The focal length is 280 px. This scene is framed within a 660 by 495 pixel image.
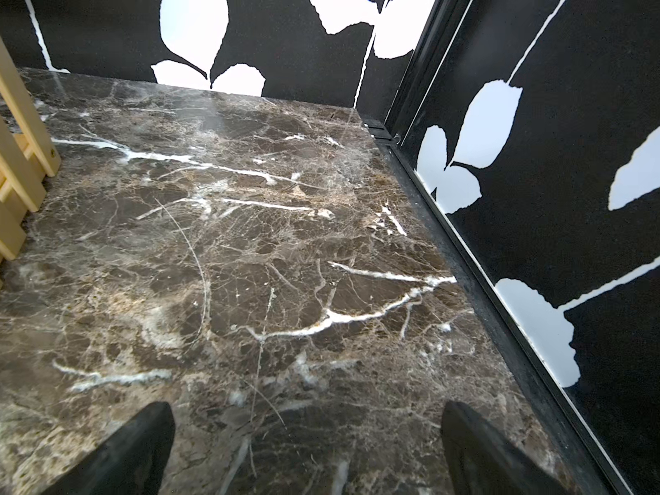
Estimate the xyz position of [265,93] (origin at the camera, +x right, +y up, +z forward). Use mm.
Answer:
(-94, 206, 394)

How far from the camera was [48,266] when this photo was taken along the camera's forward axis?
163 mm

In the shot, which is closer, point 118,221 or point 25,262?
point 25,262

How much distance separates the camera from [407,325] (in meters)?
0.215

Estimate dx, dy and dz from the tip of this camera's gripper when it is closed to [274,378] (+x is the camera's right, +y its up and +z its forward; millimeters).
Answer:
(-25, -21, 69)

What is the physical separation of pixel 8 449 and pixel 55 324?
58mm

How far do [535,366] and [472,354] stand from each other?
79 mm

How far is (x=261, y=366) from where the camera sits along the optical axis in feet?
0.542

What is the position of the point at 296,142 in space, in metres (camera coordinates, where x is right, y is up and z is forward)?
(-0.043, 0.118, 0.336)

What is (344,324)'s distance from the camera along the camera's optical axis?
0.200 metres

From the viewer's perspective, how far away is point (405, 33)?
398 millimetres

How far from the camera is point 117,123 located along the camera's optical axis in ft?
0.880

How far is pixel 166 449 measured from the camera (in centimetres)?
8.6

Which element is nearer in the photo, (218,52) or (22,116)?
(22,116)

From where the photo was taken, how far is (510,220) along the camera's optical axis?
1.073 feet

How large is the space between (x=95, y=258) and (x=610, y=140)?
0.406m

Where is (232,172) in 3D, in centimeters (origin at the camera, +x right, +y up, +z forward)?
(-9.8, 7.0, 27.0)

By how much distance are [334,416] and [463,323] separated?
130 mm

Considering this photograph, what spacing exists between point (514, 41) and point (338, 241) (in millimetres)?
283

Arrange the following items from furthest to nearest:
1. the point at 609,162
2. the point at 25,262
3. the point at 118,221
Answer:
the point at 609,162 > the point at 118,221 > the point at 25,262

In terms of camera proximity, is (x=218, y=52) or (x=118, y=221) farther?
(x=218, y=52)

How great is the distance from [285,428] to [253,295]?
81 millimetres

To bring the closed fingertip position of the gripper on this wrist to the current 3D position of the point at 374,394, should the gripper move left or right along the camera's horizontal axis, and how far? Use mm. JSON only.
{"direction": "right", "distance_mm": 36}

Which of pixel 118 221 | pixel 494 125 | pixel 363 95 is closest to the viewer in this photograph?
pixel 118 221

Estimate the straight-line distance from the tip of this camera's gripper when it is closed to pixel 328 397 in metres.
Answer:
0.079

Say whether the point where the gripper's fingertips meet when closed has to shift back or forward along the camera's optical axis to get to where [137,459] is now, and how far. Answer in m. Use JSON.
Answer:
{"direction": "back", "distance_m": 0.024}

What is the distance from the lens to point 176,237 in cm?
20.5
